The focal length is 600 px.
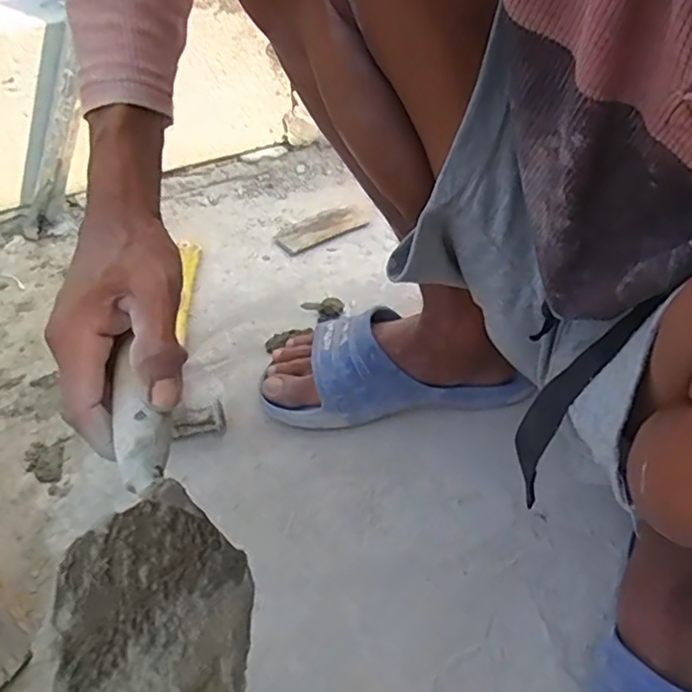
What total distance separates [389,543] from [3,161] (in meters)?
0.581

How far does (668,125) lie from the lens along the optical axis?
209 mm

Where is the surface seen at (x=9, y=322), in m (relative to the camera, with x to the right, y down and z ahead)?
(-0.365, -0.026, 0.647)

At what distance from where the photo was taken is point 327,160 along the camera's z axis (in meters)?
0.846

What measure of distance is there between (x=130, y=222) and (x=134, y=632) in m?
0.212

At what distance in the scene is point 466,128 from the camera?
319 millimetres

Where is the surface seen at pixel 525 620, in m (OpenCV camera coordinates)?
(0.134, 0.204, 0.445)

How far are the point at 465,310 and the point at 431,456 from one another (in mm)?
142

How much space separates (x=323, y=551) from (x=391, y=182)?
29.4 cm

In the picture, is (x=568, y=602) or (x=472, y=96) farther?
(x=568, y=602)

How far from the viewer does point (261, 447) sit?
21.57 inches

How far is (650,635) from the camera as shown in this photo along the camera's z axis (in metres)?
0.373

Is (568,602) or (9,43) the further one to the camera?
(9,43)

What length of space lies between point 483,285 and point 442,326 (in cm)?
11.1

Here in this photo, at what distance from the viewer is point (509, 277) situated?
1.265 ft

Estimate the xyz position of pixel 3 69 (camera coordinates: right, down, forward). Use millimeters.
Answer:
(-343, -276, 598)

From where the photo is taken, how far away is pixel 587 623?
44.4 cm

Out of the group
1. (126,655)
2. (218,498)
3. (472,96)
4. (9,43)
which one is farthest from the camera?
(9,43)

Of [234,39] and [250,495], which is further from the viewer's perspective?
[234,39]

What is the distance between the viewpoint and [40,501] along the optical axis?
1.669ft

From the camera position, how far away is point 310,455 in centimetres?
54.7

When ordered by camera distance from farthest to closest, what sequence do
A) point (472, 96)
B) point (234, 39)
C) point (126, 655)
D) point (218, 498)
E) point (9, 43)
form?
point (234, 39), point (9, 43), point (218, 498), point (472, 96), point (126, 655)

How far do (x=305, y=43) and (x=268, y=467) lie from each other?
35.0 cm
